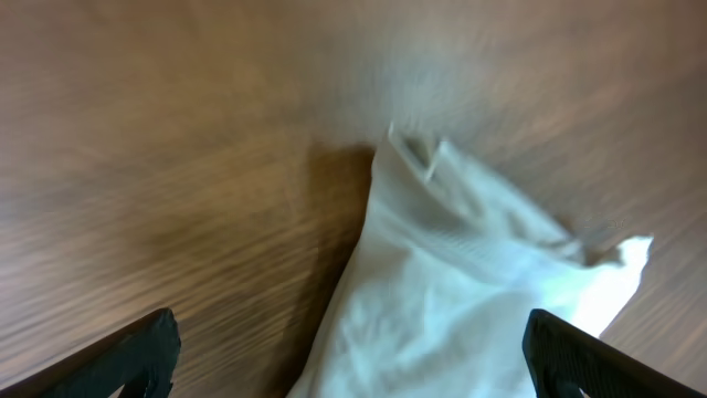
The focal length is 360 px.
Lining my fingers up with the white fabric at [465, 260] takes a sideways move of six centimetres to the right.
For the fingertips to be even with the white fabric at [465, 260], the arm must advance eight centimetres.
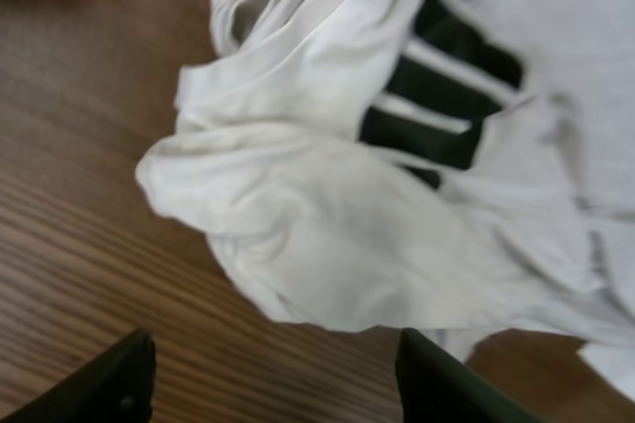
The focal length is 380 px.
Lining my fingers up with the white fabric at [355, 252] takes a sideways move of five centimetres to the right.
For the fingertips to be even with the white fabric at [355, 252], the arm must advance thirteen centimetres.
